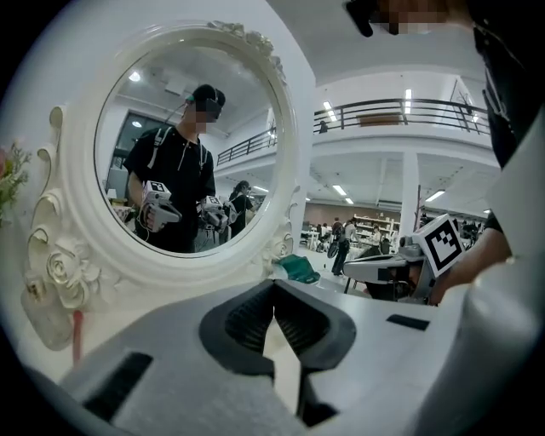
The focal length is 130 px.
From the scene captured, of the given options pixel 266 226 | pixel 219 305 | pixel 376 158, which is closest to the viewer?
pixel 219 305

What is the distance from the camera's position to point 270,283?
98 mm

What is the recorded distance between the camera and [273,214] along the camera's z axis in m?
0.375

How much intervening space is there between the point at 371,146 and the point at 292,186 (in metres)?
2.453

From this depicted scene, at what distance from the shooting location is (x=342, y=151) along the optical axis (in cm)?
218.0

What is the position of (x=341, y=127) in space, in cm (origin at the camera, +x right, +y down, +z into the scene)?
(150.8, -198.5, 229.2)

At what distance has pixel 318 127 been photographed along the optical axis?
2955mm

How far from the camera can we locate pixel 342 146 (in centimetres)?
216.4

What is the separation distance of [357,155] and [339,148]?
377mm

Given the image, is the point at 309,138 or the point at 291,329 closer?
the point at 291,329

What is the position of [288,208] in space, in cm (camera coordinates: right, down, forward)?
(5.2, -3.0, 41.7)

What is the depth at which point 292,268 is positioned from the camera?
358 mm

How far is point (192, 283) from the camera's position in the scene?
21.0 centimetres

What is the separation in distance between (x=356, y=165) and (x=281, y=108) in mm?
3120

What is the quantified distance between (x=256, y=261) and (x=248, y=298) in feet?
0.955

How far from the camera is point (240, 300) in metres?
0.072

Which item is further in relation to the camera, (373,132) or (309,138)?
(373,132)

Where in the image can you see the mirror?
(187, 146)
